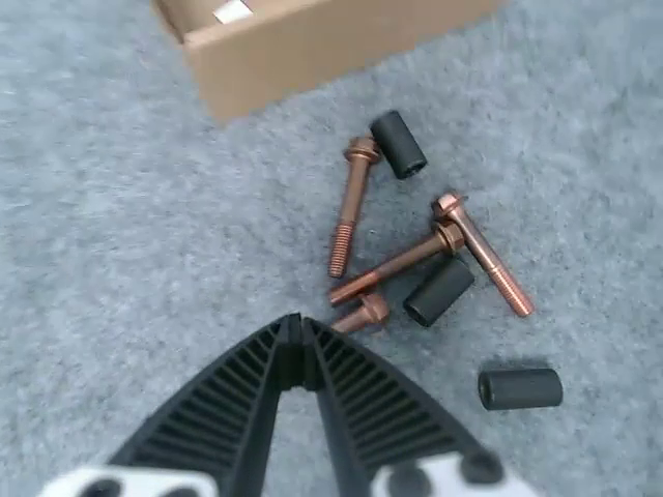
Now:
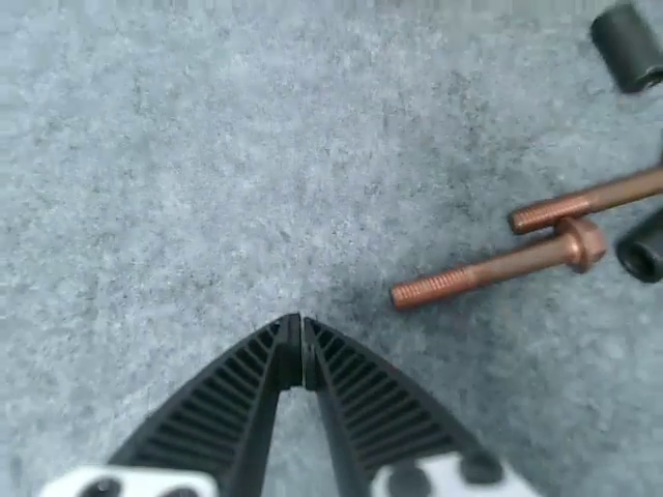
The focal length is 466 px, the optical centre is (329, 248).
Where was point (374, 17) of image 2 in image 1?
[204, 140]
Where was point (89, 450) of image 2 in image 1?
out of view
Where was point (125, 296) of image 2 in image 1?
[38, 417]
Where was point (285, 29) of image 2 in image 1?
[131, 161]
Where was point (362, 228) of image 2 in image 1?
[219, 323]
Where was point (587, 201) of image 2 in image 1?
[375, 276]
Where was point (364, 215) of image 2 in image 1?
[219, 312]
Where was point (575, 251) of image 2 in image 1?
[370, 317]
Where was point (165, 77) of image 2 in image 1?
[34, 221]
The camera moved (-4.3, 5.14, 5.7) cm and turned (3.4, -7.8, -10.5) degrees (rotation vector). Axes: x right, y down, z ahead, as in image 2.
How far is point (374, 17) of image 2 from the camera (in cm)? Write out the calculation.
Same point in image 1: (204, 140)
Lens distortion: small
Without the rotation = (204, 140) rotated by (-3.4, 7.8, 10.5) degrees = (289, 156)
Disparity in y = 156 − 17 = 139 px
Pixels from centre = 156 − 248 = -92 px
Depth = (focal length × move down − pixels from centre × move ahead) ÷ disparity = (466 × 5.14 − (-92) × 5.7) ÷ 139 = (2395.24 − (-524.4)) ÷ 139 = 2919.64 ÷ 139 = 21.0 cm
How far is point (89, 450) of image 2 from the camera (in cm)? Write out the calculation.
Same point in image 1: out of view, so can't triangulate
Depth by eye ≈ 16.1 cm
